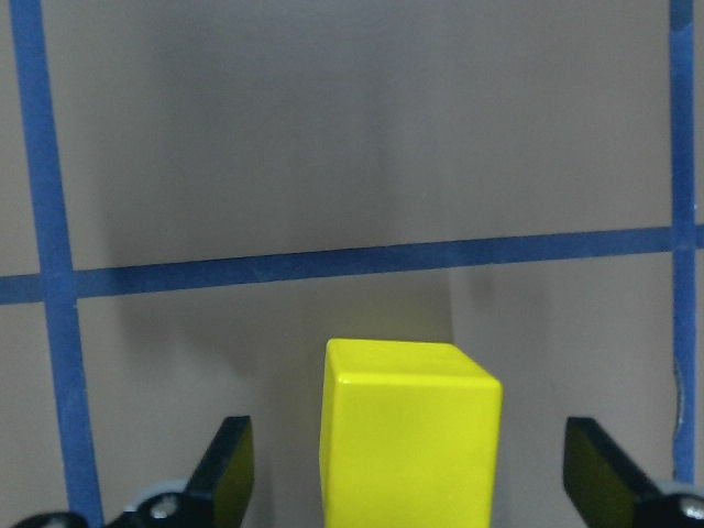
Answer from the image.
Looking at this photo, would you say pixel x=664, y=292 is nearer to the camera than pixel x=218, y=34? No
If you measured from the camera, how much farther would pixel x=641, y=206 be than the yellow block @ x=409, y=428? 5.1 centimetres
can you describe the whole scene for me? a bright yellow block sits on a dull gray surface, with a dark gripper finger on either side of it. strips of blue tape cross the surface in a grid pattern. the rest of the surface in view looks empty.
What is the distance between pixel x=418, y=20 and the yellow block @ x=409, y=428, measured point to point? 14.4 centimetres
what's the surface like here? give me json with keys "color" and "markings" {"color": "gray", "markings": "blue tape lines"}
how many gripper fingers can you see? there are two gripper fingers in view.
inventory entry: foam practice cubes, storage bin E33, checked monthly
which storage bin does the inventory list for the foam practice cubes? they're listed in storage bin E33.
